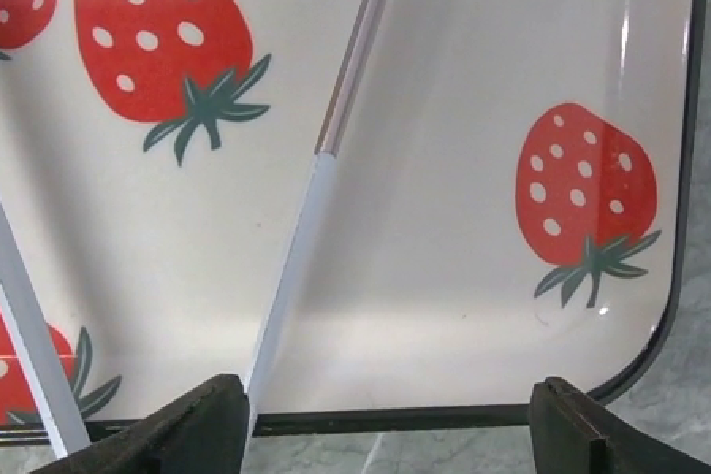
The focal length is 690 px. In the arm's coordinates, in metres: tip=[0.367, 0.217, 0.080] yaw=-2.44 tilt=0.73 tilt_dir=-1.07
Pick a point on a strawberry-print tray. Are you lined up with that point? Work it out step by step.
Strawberry-print tray: at (141, 43)
Going straight down, the gripper lands at: (357, 330)
Offset right in the image ≈ -0.060 m
Offset up in the image ≈ 0.084 m
Image right, in the arm's axes = (cos(yaw), sin(yaw)) = (cos(-2.44), sin(-2.44)) = (-0.764, -0.645)
Image up, in the arm's axes = (-sin(yaw), cos(yaw)) = (0.645, -0.764)
Move = offset right * image right + offset up * image up = -0.060 * (-0.764, -0.645) + 0.084 * (0.645, -0.764) = (0.100, -0.025) m
Target = tip + move = (0.367, 0.217) + (0.100, -0.025) = (0.467, 0.192) m
Length of the move = sqrt(0.100^2 + (-0.025)^2) = 0.103 m
Lined up (within 0.02 m)? 0.103 >= 0.02, so no
